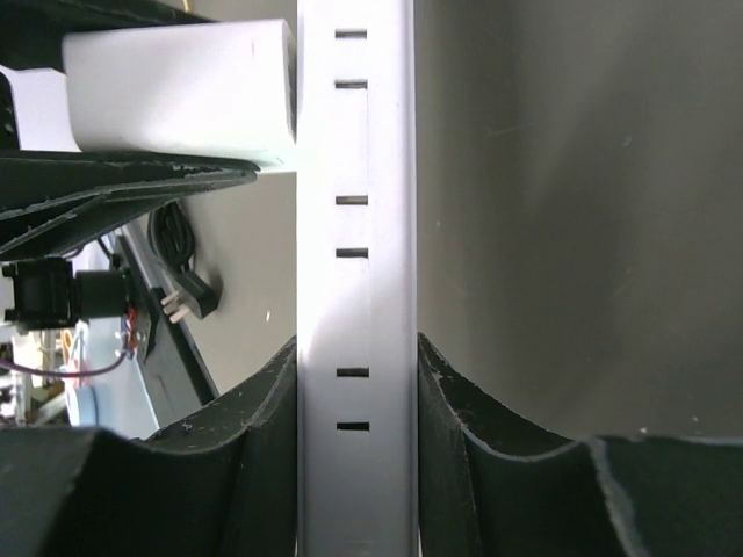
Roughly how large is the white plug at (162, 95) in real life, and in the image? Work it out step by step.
Physical size ≈ 5.6 cm
Opposite edges: (69, 95), (294, 95)
Size in pixels = 294 − 69 = 225 px
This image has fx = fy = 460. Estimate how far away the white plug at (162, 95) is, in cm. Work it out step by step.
Depth = focal length × physical size / size in pixels = 460 × 5.6 / 225 = 11.4 cm
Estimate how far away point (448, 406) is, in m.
0.092
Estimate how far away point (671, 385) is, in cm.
13.4
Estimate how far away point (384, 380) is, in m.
0.110
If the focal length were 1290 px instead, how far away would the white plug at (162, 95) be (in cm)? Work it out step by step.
Depth = focal length × physical size / size in pixels = 1290 × 5.6 / 225 = 32.1 cm
